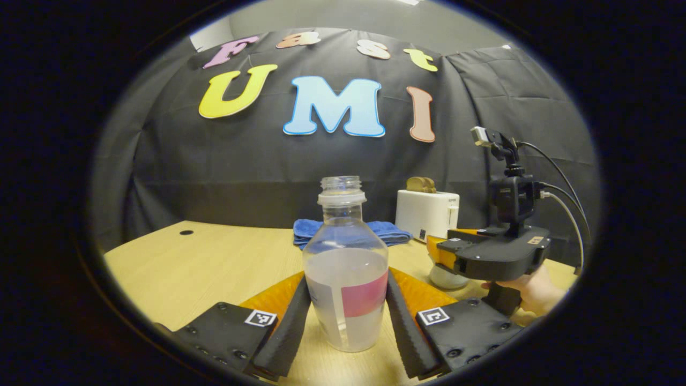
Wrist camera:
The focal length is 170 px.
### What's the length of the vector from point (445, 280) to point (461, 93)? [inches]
Estimated: 41.0 in.

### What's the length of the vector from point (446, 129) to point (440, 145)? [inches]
Estimated: 4.2 in.

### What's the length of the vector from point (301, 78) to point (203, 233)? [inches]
Estimated: 29.9 in.

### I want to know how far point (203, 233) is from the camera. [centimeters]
Somewhere near 43.3 cm.

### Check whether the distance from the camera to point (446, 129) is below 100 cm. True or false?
True

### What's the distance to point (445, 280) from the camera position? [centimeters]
I'd estimate 21.6 cm.

